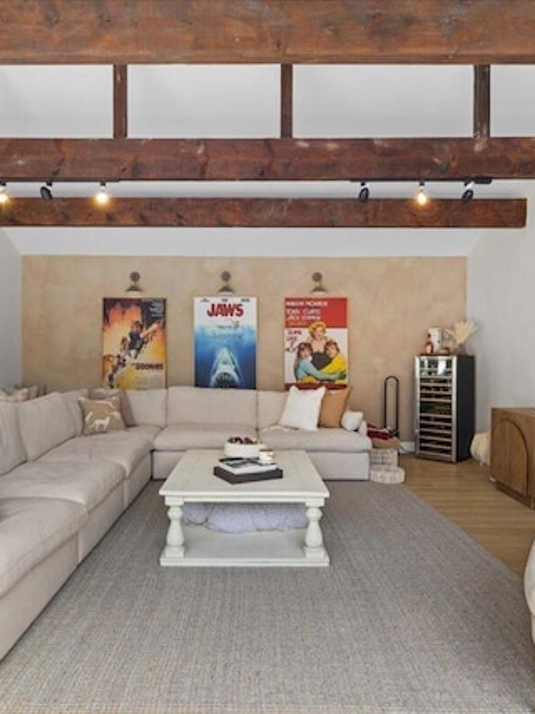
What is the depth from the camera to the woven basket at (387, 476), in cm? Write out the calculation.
Edge pixels: (370, 475), (405, 476)
Physical size parallel to the image plane ≈ 33.7 cm
Size in the image = √((405 - 370)² + (476 - 475)²) = 35 px
Focal length ≈ 560 px
Depth = focal length · physical size / size in the image = 560 · 33.7 / 35 = 539.2 cm
